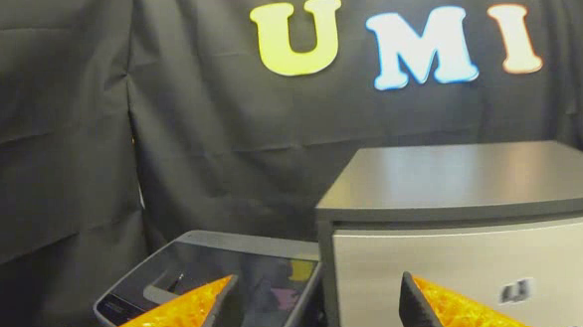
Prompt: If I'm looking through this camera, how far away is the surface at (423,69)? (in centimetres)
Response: Looks like 97.5 centimetres.

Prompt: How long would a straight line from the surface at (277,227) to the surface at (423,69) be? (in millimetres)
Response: It comes to 802 millimetres.

